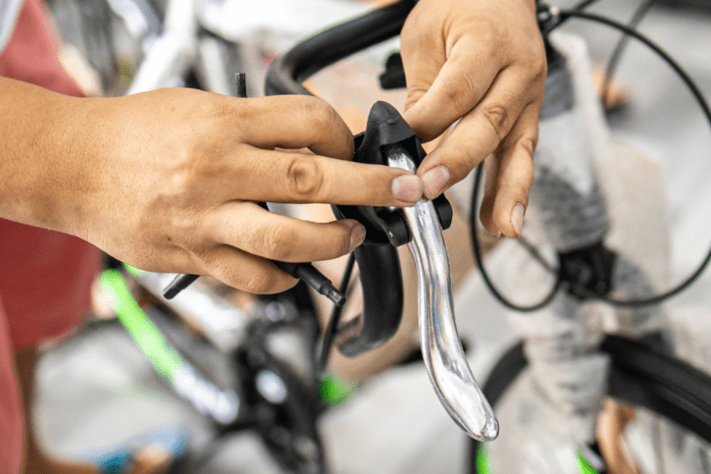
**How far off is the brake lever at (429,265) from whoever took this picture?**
40.3 centimetres

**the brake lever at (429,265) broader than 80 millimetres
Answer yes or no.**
no

